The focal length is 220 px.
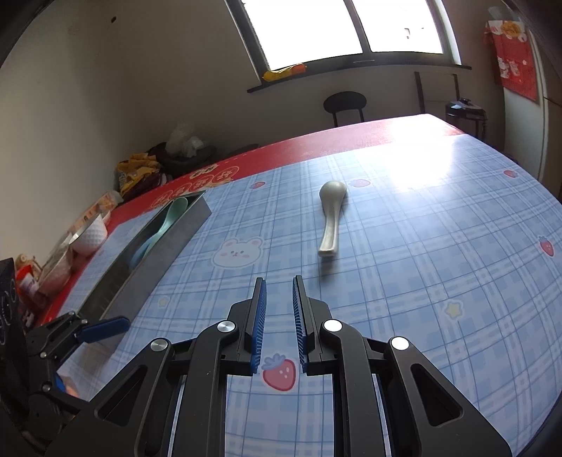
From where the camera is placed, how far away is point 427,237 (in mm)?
172

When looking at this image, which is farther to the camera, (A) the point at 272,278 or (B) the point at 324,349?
(A) the point at 272,278

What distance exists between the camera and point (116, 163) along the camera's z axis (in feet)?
3.111

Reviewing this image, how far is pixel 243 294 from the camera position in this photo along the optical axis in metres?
0.200

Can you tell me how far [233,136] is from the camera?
4.083 feet

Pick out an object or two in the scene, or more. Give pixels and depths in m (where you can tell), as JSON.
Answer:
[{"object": "grey-white spoon", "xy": [330, 218], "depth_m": 0.232}, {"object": "white bowl", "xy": [89, 235]}, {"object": "tray", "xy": [165, 260], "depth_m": 0.268}]

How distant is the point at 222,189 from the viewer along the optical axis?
430 mm

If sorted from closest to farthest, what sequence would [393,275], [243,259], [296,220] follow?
[393,275] → [243,259] → [296,220]

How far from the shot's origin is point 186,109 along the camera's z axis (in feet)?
3.720

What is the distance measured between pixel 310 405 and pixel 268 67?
149.8 centimetres

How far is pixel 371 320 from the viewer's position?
13.8 centimetres

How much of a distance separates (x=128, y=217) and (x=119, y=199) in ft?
1.253

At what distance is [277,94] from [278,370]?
1304 mm

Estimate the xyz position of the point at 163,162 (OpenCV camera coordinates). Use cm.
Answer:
(-62.1, -38.8, 103.4)

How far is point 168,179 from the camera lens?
3.240ft

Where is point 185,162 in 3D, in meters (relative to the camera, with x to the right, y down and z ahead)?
(-0.490, -0.384, 1.054)

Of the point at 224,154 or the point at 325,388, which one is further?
the point at 224,154

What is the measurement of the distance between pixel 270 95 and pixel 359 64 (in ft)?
1.874
